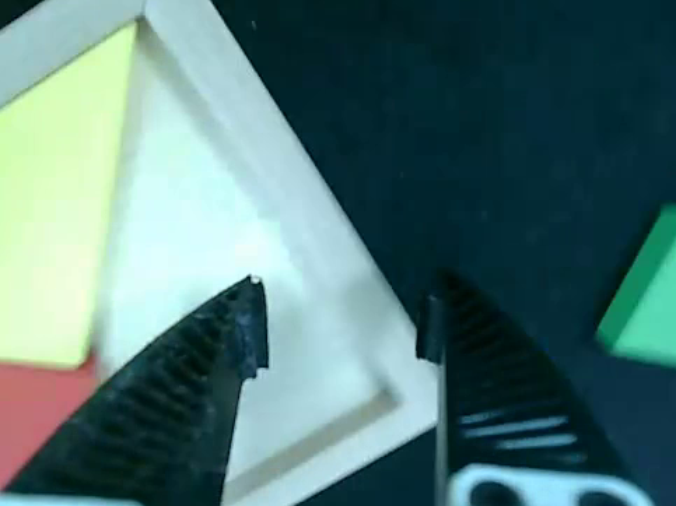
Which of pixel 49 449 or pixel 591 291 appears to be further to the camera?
pixel 591 291

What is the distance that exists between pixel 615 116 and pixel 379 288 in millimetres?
70

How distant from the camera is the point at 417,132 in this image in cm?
14.3

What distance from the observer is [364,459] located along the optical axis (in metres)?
0.186

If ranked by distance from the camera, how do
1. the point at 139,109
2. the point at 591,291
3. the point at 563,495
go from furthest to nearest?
the point at 591,291, the point at 139,109, the point at 563,495

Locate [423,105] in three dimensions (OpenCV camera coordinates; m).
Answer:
(0.019, -0.033, 0.140)

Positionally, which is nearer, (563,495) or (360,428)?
(563,495)

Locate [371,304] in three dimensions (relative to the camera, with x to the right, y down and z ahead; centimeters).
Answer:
(0.8, 1.3, 16.1)

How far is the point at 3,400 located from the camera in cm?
14.7

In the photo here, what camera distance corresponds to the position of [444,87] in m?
0.139

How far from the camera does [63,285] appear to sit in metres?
0.138

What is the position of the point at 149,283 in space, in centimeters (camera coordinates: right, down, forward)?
(-4.3, 0.7, 14.5)

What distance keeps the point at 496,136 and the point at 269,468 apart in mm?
108

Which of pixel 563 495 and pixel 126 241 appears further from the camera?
pixel 126 241

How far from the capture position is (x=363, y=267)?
0.511ft

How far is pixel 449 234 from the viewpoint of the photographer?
6.20 inches

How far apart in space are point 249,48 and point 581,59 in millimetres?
75

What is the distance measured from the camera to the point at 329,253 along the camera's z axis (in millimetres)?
152

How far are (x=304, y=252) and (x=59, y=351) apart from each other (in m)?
0.060

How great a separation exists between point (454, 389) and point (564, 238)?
82 millimetres

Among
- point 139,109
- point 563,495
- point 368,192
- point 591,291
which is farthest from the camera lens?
point 591,291

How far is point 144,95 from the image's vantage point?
0.409 feet

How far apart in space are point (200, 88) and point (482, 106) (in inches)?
2.48
